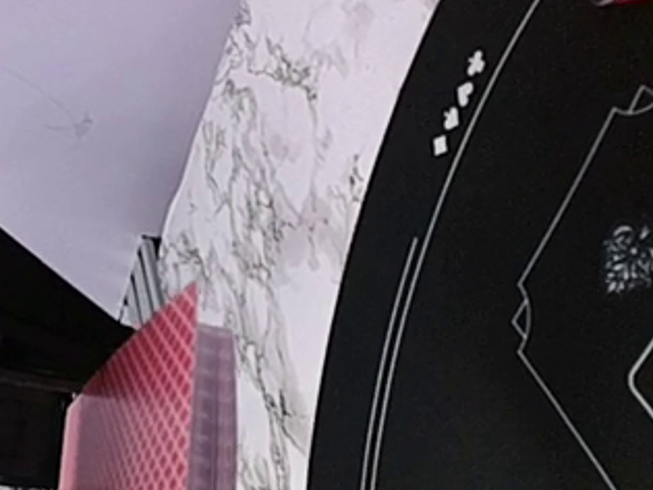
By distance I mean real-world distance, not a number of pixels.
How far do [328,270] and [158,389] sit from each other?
0.675 feet

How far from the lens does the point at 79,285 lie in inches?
27.56

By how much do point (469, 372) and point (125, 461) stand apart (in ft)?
0.424

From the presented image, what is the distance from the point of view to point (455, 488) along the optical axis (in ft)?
0.714

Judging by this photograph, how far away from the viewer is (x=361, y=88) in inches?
12.71

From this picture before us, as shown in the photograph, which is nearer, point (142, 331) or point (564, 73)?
point (142, 331)

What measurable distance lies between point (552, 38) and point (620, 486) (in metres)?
0.130

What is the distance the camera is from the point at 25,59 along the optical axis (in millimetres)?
536

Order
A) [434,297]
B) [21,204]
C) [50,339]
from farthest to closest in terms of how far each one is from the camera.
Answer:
[21,204], [434,297], [50,339]

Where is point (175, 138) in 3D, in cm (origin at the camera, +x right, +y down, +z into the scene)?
(-13.4, -9.6, 62.2)

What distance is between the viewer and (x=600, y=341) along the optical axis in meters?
0.179

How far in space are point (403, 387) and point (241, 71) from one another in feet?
0.963

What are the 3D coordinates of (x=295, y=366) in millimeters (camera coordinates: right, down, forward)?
(-14, 57, 337)

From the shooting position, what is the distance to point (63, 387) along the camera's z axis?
177 mm

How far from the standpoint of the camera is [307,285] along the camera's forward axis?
0.340 meters

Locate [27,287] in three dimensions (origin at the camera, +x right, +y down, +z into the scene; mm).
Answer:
(-63, 9, 143)

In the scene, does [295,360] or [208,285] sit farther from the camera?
[208,285]

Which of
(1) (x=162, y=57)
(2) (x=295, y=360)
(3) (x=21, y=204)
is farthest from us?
(3) (x=21, y=204)

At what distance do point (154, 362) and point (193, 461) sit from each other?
0.87 inches

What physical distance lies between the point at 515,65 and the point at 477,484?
132 millimetres

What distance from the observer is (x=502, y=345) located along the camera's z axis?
0.696 ft

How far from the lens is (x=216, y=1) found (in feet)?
1.809
